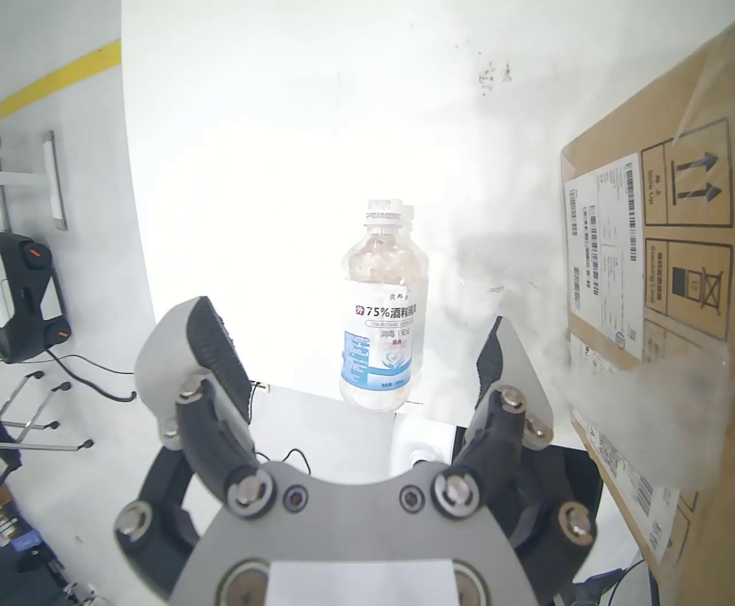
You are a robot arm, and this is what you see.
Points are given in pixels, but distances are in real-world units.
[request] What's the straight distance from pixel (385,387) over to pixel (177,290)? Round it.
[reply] About 30 centimetres.
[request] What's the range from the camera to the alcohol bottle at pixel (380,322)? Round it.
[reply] About 21 centimetres.
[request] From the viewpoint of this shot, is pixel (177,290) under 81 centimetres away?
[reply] Yes.
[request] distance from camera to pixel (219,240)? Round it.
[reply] About 31 centimetres.
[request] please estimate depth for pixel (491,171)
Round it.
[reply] About 22 centimetres.
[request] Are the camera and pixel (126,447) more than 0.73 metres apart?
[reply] Yes.
